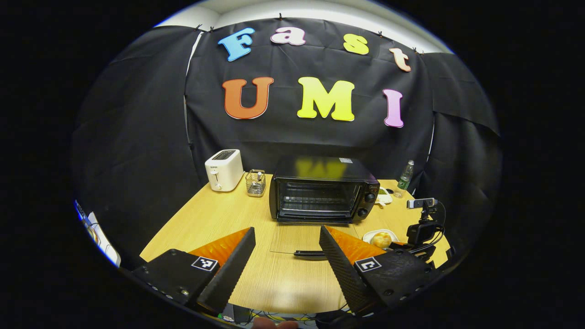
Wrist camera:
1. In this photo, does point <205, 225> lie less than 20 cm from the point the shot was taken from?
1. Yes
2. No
2. No
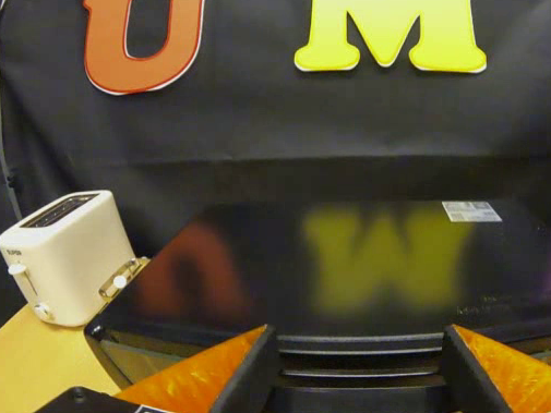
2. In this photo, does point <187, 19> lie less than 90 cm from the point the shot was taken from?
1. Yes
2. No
1. Yes
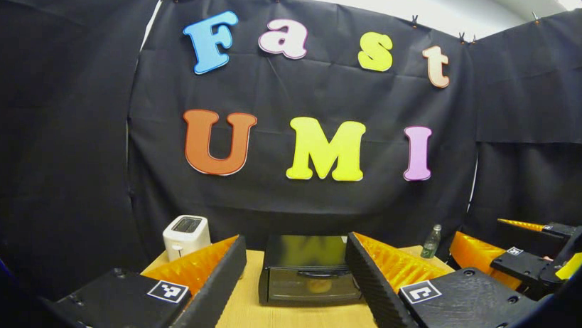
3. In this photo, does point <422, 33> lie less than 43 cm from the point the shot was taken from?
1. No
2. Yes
1. No
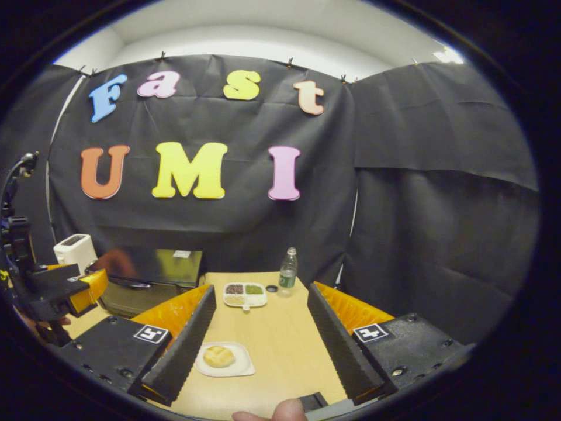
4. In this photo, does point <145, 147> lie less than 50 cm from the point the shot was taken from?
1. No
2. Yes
1. No
